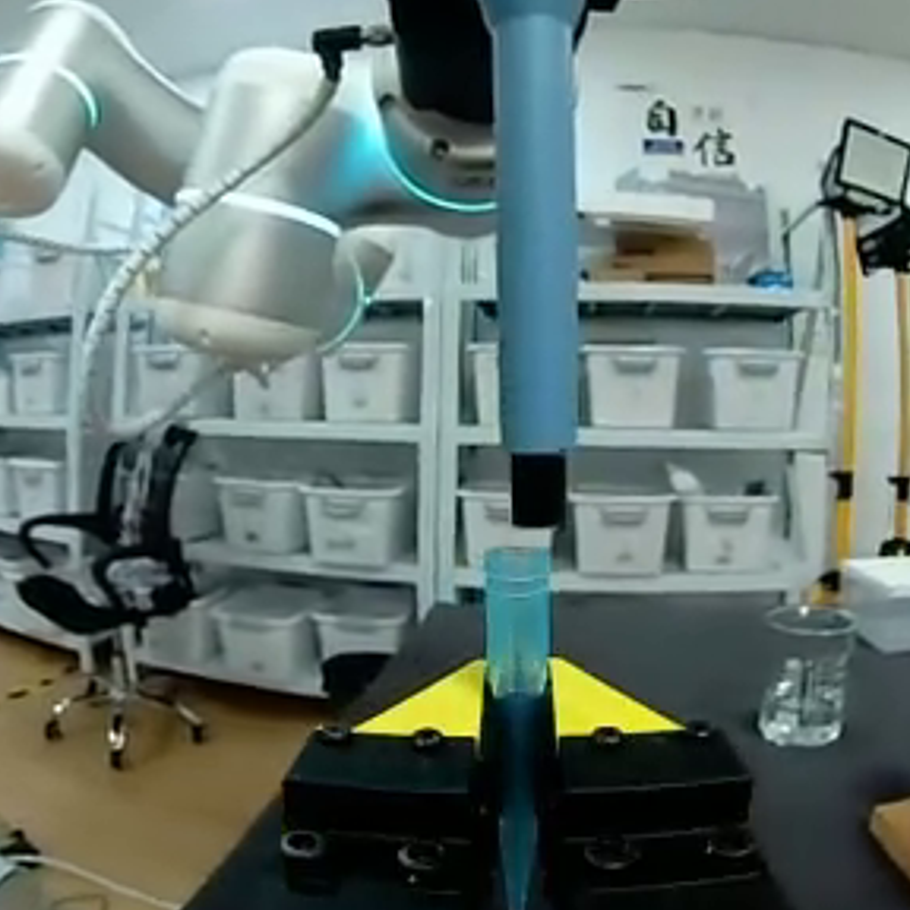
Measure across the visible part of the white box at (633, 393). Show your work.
Real span ≈ 23.5 cm
Endpoints: (633, 345), (633, 428)
Apparent span = 428 - 345 = 83 px
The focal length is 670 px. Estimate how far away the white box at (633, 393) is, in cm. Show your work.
Depth = focal length × real span / apparent span = 670 × 23.5 / 83 = 189.7 cm
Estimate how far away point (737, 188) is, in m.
2.359
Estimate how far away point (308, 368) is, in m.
1.994
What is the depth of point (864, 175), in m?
1.615
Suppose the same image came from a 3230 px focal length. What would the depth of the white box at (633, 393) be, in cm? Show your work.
Depth = focal length × real span / apparent span = 3230 × 23.5 / 83 = 914.5 cm
